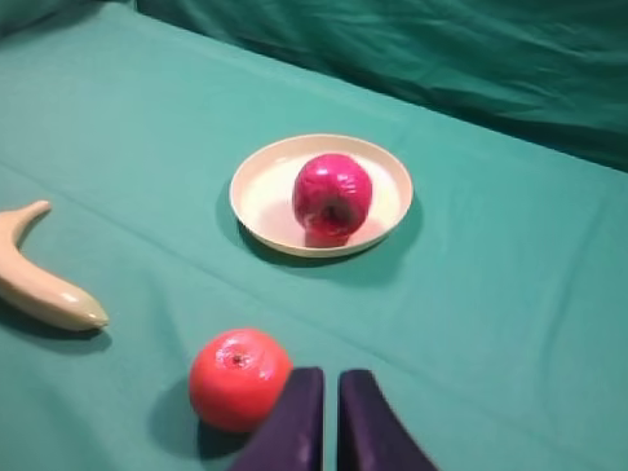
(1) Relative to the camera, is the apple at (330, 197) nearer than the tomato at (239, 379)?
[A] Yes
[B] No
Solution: B
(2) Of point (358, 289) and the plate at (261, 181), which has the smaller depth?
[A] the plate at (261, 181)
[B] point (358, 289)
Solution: B
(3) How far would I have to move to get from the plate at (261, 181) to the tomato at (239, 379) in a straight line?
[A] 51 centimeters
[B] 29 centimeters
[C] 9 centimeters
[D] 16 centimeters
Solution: B
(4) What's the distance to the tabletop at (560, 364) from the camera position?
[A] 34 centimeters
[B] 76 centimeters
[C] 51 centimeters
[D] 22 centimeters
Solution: C
